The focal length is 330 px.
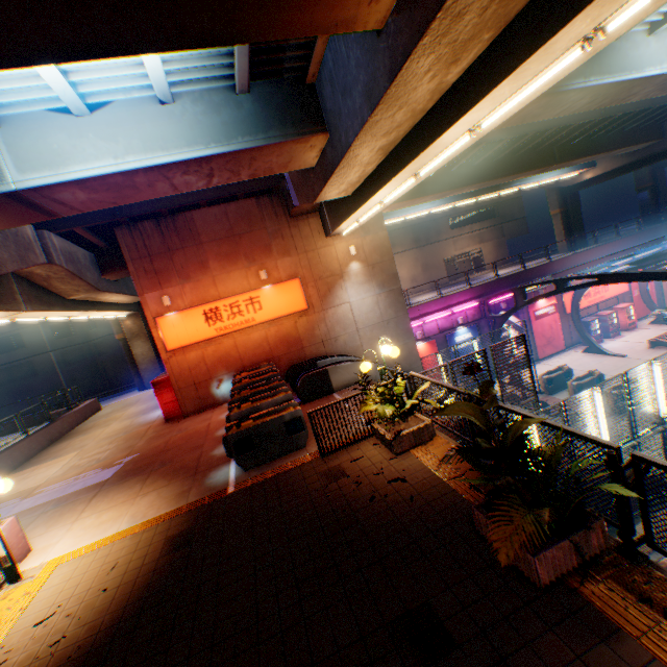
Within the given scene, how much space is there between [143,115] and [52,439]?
60.3 ft

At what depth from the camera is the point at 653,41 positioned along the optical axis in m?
11.4

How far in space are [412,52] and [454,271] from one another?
4781 cm

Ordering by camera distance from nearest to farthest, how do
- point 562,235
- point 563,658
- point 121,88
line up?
point 563,658, point 121,88, point 562,235

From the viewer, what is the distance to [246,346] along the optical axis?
15.9 meters

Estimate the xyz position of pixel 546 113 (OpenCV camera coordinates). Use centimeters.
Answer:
(775, -801, 1212)

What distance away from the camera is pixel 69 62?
4414 millimetres

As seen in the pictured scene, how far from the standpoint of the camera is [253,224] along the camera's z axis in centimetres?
1568

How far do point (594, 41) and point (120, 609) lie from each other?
11.2 m

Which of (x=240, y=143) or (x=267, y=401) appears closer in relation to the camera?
(x=240, y=143)

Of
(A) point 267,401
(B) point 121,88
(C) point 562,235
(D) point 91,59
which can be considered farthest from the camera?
(C) point 562,235

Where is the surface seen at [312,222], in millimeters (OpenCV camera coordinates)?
(-1050, -5455, 16391)

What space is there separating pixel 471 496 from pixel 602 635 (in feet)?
7.39

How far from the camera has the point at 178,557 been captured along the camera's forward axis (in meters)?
6.00

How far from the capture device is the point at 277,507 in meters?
6.61

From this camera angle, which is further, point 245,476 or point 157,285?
point 157,285

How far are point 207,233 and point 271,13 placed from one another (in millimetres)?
11677

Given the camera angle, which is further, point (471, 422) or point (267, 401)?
point (267, 401)

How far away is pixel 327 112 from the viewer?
328 inches

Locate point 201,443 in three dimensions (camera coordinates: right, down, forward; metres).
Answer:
(-4.50, 3.75, 11.38)

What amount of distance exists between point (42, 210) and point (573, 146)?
31.7 meters

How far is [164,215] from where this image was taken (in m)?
15.4

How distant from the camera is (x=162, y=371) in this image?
2727 centimetres
